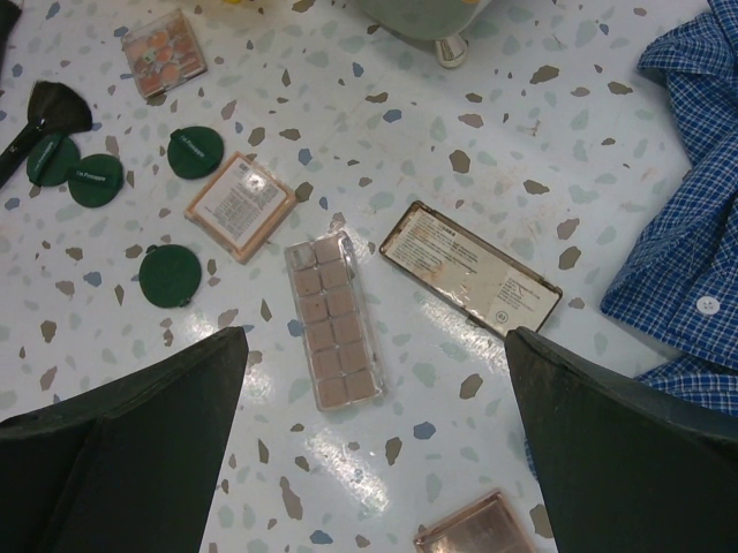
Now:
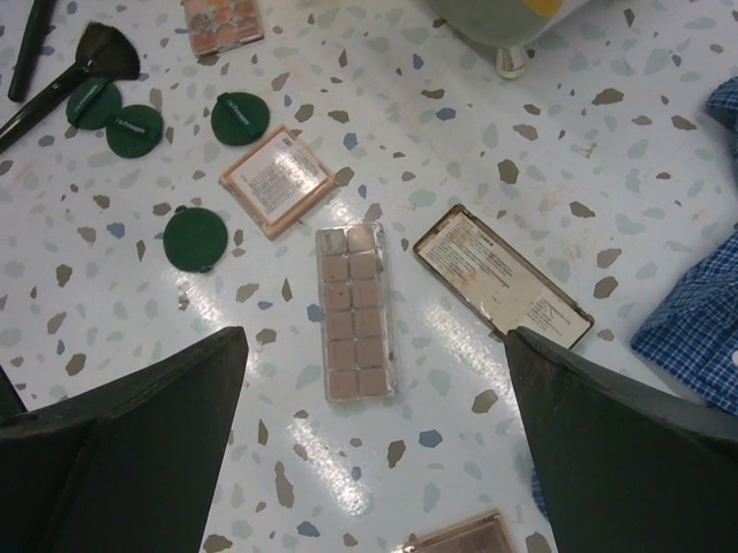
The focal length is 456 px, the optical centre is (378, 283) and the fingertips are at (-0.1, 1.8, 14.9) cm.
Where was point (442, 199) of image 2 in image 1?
[400, 199]
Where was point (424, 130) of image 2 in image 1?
[374, 135]
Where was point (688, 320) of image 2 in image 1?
[652, 276]
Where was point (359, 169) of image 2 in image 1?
[317, 183]
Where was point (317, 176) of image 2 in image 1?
[278, 196]
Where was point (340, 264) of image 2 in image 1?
[312, 277]
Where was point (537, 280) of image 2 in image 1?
[503, 262]
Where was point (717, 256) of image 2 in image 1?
[668, 211]
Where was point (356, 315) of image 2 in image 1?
[335, 324]
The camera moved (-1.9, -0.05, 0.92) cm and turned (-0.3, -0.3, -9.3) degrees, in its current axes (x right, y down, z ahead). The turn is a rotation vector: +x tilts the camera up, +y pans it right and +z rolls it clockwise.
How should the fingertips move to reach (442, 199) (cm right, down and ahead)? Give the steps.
Same point in image 1: (400, 199)
Lens distortion: small
With the camera's turn undone = (400, 199) rotated by (0.3, 0.3, 9.3) degrees = (416, 201)
Shift in x = 416 - 442 = -26 px
Pixels from centre = 416 - 378 = 38 px
Depth = (focal length × move right - pixels from centre × move ahead) / shift = (456 × (-1.9) - 38 × 0.92) / (-26) = (-866.4 - 34.96) / (-26) = -901.36 / (-26) = 34.7 cm
Right of the camera = (x - centre x) × depth / focal length = (442 - 378) × 34.7 / 456 = 4.9 cm
Down from the camera = (y - centre y) × depth / focal length = (199 - 283) × 34.7 / 456 = -6.4 cm
From the fingertips = (right, down, depth) - fingertips = (4.9, -6.4, 34.7) - (-0.1, 1.8, 14.9) = (5.0, -8.2, 19.8) cm
Would the fingertips close on that exact spot? no
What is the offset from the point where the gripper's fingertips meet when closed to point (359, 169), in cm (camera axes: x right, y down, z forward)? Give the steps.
Same point in image 1: (317, 183)
Lens distortion: small
With the camera's turn undone = (317, 183) rotated by (0.3, 0.3, 9.3) degrees = (337, 172)
Shift in x = 337 - 359 = -22 px
Pixels from centre = 337 - 378 = -41 px
Depth = (focal length × move right - pixels from centre × move ahead) / shift = (456 × (-1.9) - (-41) × 0.92) / (-22) = (-866.4 - (-37.72)) / (-22) = -828.68 / (-22) = 37.7 cm
Right of the camera = (x - centre x) × depth / focal length = (359 - 378) × 37.7 / 456 = -1.6 cm
Down from the camera = (y - centre y) × depth / focal length = (169 - 283) × 37.7 / 456 = -9.4 cm
From the fingertips = (right, down, depth) - fingertips = (-1.6, -9.4, 37.7) - (-0.1, 1.8, 14.9) = (-1.5, -11.2, 22.8) cm
Would the fingertips close on that exact spot? no
